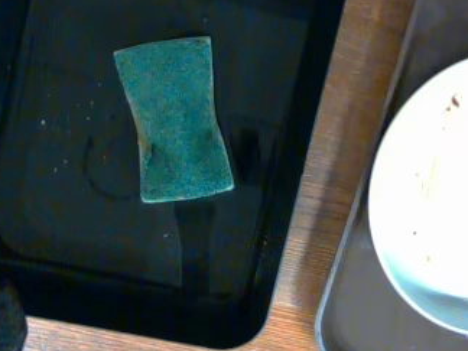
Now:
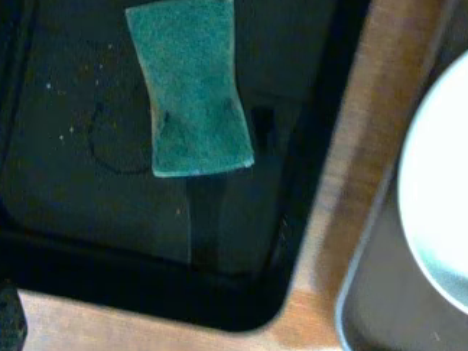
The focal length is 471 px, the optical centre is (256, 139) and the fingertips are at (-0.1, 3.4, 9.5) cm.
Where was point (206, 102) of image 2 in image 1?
[188, 134]
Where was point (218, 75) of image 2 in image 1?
[199, 109]
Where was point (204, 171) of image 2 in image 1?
[188, 196]
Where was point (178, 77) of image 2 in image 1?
[162, 111]
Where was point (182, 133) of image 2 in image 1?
[168, 162]
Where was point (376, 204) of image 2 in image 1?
[349, 223]
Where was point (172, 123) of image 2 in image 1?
[158, 153]
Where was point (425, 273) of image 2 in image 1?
[396, 287]
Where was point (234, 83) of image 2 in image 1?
[214, 115]
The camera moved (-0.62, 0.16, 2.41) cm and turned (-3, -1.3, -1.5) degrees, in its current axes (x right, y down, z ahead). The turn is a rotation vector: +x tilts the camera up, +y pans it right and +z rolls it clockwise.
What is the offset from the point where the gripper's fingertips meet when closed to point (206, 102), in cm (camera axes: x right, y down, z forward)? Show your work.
In image 1: (188, 134)
Lens distortion: small
Corrected for the turn = (188, 134) rotated by (3, 1.3, 1.5) degrees = (199, 108)
Disparity in x = 199 − 206 = -7 px, too small to triangulate
Depth ≈ 24.6 cm
Right of the camera = (x − centre x) × depth ÷ focal length = (206 − 256) × 24.6 ÷ 471 = -2.6 cm
Down from the camera = (y − centre y) × depth ÷ focal length = (102 − 139) × 24.6 ÷ 471 = -1.9 cm
Offset = (right, down, depth) − fingertips = (-2.6, -1.9, 24.6) − (-0.1, 3.4, 9.5) = (-2.5, -5.3, 15.1) cm
Is that point where the fingertips would close? no
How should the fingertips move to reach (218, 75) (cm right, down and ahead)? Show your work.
In image 1: (199, 109)
Lens distortion: small
Corrected for the turn = (199, 109) rotated by (3, 1.3, 1.5) degrees = (211, 83)
Disparity in y = 83 − 75 = 8 px, too small to triangulate
Depth ≈ 24.5 cm
Right of the camera = (x − centre x) × depth ÷ focal length = (218 − 256) × 24.5 ÷ 471 = -2.0 cm
Down from the camera = (y − centre y) × depth ÷ focal length = (75 − 139) × 24.5 ÷ 471 = -3.3 cm
Offset = (right, down, depth) − fingertips = (-2.0, -3.3, 24.5) − (-0.1, 3.4, 9.5) = (-1.9, -6.7, 15.0) cm
Is that point where the fingertips would close? no
